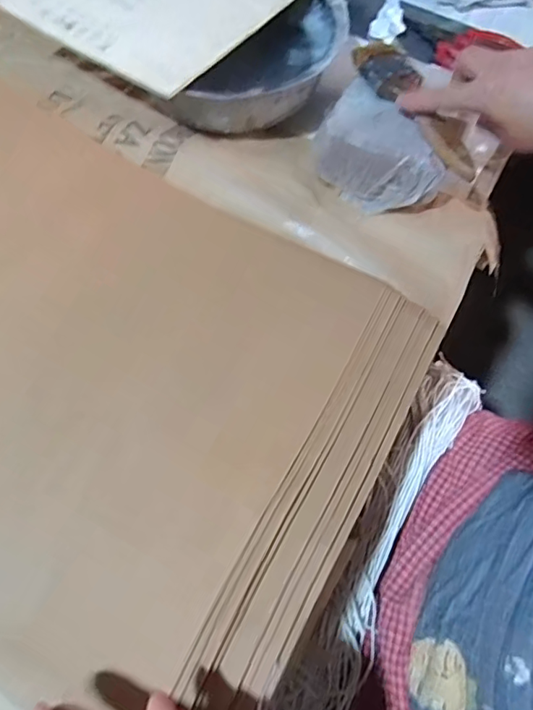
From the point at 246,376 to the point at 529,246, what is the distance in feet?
3.677

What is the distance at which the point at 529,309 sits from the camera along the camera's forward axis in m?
1.193

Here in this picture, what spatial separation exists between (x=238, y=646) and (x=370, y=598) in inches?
7.33

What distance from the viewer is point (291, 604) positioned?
0.321 meters

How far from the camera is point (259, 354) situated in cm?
42.5

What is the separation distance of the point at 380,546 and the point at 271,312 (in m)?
0.234

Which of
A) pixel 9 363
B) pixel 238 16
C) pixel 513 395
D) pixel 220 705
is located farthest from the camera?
pixel 513 395

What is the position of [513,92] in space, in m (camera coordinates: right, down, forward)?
(0.172, -0.184, 0.345)

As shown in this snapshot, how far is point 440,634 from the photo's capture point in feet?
1.121

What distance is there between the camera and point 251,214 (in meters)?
0.449

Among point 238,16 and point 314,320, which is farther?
point 238,16

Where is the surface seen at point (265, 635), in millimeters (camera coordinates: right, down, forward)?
(-1, 166, 311)

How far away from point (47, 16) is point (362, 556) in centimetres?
58.7

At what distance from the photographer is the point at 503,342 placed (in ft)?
3.831

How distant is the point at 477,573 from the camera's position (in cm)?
34.1

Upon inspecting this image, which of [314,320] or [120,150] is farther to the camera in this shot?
[120,150]

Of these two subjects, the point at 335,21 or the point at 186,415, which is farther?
the point at 335,21

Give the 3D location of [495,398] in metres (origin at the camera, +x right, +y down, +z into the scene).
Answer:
(0.497, 0.091, 1.117)

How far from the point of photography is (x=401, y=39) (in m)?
0.578

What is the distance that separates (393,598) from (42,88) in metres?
0.611

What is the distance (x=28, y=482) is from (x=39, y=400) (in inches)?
2.83

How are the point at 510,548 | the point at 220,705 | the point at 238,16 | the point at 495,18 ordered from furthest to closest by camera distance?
the point at 495,18 > the point at 238,16 > the point at 510,548 > the point at 220,705

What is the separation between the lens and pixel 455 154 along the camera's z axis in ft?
1.308
